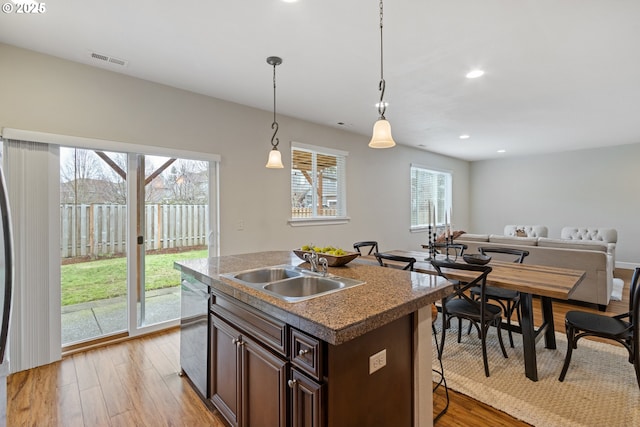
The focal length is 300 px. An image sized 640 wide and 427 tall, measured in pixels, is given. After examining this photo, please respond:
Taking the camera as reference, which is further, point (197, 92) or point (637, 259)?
point (637, 259)

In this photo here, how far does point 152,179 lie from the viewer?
11.1 feet

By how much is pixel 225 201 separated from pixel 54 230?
1.66 m

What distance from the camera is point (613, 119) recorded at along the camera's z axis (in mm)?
4711

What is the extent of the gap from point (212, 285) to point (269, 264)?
572 millimetres

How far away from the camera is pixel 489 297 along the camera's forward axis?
2.83 metres

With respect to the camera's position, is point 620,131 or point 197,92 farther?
point 620,131

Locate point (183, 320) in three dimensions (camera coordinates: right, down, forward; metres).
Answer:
(-1.09, 0.85, 2.41)

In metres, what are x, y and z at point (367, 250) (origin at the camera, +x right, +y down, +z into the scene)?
(0.91, 0.71, 5.76)

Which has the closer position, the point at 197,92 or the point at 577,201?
the point at 197,92

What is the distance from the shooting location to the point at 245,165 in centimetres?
406

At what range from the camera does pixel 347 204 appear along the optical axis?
5.41 m

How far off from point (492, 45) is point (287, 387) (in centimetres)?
301

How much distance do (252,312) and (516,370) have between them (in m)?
2.32

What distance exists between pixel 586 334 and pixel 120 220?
4256 millimetres

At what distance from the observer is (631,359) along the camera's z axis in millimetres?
2273

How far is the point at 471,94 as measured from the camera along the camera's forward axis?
3703mm

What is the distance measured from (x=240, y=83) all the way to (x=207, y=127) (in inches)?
28.6

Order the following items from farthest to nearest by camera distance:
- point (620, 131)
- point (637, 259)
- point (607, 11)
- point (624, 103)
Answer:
1. point (637, 259)
2. point (620, 131)
3. point (624, 103)
4. point (607, 11)

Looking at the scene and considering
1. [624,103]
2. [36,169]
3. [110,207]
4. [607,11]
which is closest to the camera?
[607,11]

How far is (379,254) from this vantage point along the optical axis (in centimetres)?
311

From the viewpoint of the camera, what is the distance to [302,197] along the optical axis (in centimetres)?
487

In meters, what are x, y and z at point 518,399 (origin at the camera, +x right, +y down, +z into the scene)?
(1.40, 1.32, 2.14)
